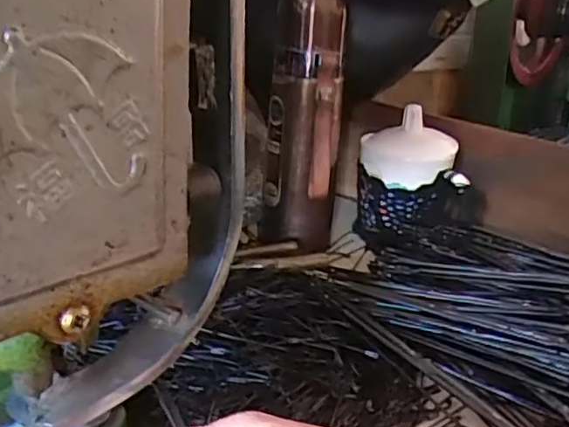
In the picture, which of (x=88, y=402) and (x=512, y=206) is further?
(x=512, y=206)

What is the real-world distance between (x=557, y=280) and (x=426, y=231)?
0.471ft

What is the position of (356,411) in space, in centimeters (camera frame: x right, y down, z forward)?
(4.3, 11.9, 38.8)

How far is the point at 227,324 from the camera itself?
16.46 inches

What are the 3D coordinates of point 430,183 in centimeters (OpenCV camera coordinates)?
(13.5, -2.7, 59.4)

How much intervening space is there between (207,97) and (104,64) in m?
0.080

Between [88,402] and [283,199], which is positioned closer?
[88,402]

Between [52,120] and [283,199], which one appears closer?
[52,120]

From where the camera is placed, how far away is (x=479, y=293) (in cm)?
47.4

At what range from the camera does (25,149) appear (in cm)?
17.3

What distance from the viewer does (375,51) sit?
0.667 m

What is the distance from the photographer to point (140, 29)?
190 millimetres

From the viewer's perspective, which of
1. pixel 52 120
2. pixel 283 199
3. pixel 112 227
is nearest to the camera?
pixel 52 120

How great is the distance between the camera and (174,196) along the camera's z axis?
220 millimetres

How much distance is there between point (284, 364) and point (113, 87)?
25.6cm

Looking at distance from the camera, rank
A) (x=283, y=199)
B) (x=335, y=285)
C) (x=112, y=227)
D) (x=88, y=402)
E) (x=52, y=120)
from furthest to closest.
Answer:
1. (x=283, y=199)
2. (x=335, y=285)
3. (x=88, y=402)
4. (x=112, y=227)
5. (x=52, y=120)

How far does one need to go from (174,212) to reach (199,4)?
0.082m

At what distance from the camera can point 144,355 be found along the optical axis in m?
0.268

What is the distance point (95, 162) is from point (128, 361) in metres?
0.107

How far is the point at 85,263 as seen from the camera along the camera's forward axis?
199 millimetres

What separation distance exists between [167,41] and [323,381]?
10.29 inches

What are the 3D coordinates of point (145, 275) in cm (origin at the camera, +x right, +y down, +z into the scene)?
(-4.7, 2.1, 22.1)

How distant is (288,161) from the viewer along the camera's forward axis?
1.903 ft
